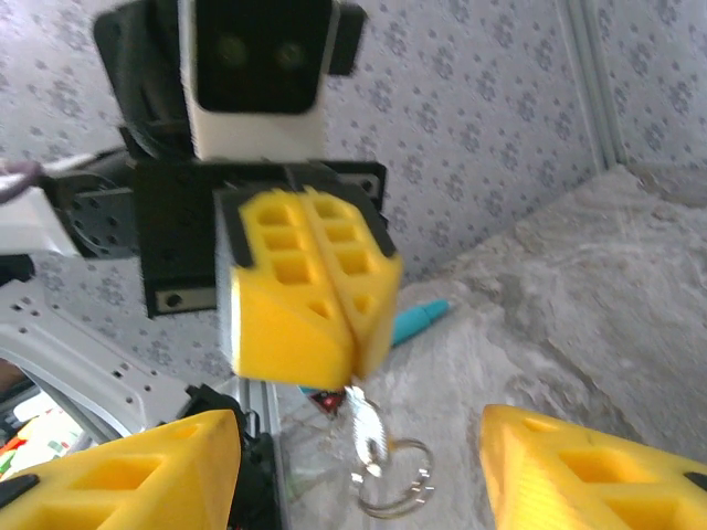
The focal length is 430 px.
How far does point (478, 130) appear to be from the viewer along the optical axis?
2.435 ft

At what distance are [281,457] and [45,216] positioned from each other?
0.381 metres

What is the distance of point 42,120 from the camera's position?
57.6 cm

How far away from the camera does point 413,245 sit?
775 mm

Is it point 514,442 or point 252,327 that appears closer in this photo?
point 514,442

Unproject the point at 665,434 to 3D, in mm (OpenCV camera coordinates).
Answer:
(248, 135, 341)

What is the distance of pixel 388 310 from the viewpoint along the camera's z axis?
121 millimetres

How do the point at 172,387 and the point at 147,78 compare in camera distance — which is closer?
the point at 147,78

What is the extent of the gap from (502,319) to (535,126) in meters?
0.405

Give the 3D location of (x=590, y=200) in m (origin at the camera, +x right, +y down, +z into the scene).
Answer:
(0.386, -0.107, 0.703)

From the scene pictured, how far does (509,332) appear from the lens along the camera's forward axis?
0.524 m

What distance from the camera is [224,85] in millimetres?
139

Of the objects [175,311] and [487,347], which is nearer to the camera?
[175,311]

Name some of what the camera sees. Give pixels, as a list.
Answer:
- key (365, 428)

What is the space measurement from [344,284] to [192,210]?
2.70 inches

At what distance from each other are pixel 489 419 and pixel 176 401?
38.8 cm

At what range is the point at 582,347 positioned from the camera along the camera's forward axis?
453mm

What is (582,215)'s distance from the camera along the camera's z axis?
2.210 feet
